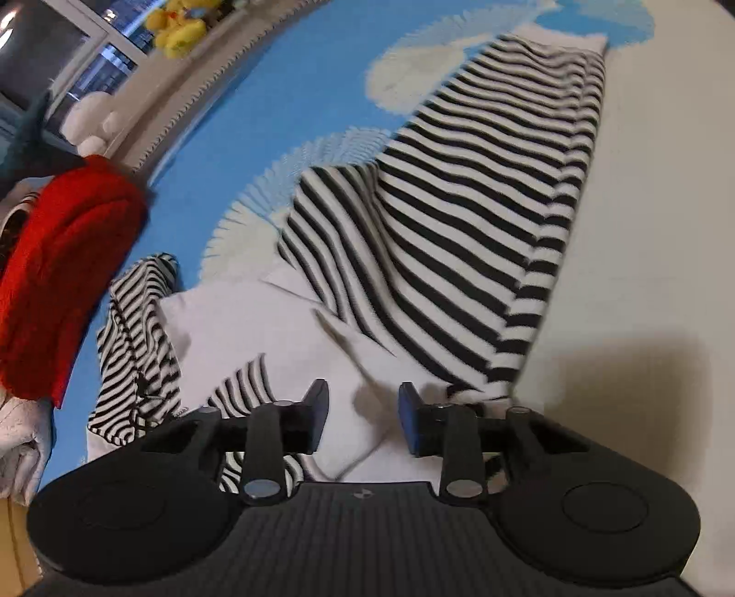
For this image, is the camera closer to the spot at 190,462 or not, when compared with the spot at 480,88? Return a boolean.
true
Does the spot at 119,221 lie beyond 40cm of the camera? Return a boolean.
true
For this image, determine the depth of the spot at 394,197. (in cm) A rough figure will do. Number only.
26
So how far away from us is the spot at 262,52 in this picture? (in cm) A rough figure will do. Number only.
63
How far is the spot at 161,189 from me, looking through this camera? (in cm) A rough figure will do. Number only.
58
